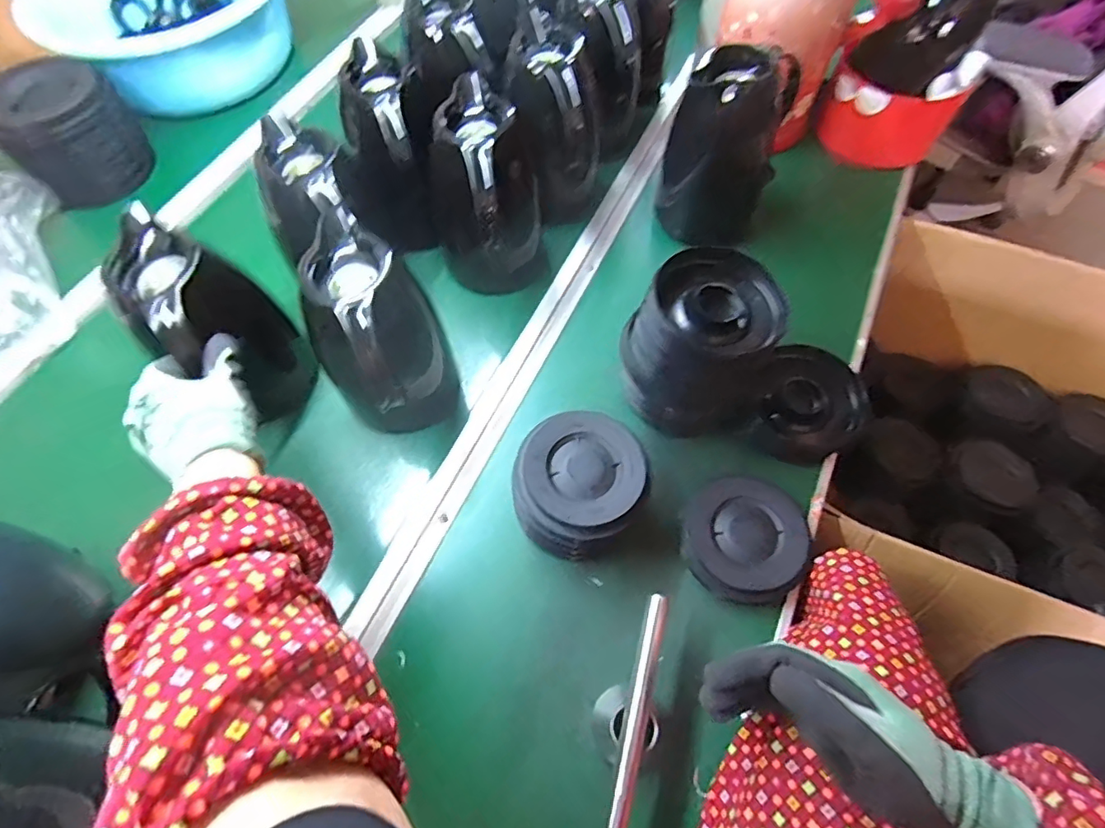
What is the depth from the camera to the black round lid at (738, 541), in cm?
52.7
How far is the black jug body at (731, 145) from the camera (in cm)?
65.5
